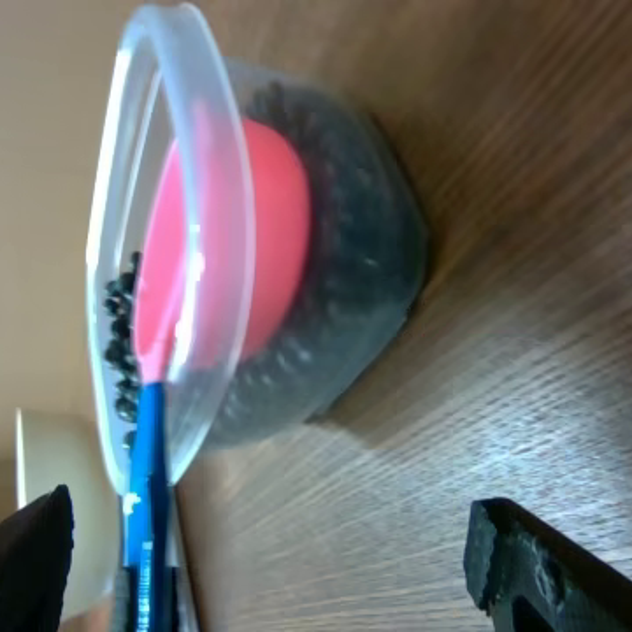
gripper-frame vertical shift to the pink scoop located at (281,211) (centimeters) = 4 up
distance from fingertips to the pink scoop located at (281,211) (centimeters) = 8
